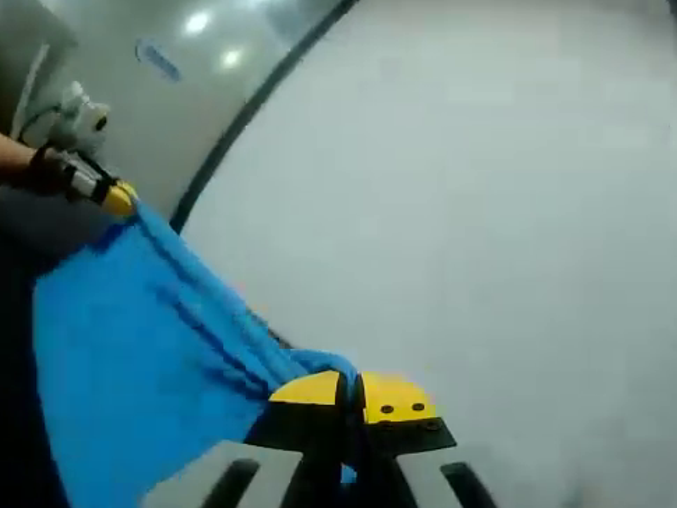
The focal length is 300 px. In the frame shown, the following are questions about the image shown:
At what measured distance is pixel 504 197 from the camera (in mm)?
545

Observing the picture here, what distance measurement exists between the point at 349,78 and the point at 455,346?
873 mm

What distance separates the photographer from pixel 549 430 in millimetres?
372

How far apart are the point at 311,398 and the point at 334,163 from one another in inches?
29.43

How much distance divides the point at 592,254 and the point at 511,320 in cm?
22.0

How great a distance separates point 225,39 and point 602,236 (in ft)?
4.264

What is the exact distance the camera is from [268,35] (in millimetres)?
936

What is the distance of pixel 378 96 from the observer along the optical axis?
2.568 ft

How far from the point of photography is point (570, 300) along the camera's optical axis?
426 millimetres

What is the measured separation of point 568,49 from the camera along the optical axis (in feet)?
1.750

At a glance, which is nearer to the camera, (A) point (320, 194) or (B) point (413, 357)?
(B) point (413, 357)

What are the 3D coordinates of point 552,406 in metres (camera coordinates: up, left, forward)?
(-0.297, -0.390, 0.386)

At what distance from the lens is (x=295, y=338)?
0.676 m

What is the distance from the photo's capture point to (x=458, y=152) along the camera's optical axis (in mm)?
621

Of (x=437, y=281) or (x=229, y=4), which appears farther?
(x=229, y=4)

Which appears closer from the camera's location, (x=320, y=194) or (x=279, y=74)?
(x=320, y=194)

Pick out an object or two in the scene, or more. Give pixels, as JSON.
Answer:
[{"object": "blue cloth", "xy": [134, 350]}]

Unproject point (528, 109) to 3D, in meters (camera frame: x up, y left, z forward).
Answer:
(0.362, -0.478, 0.564)
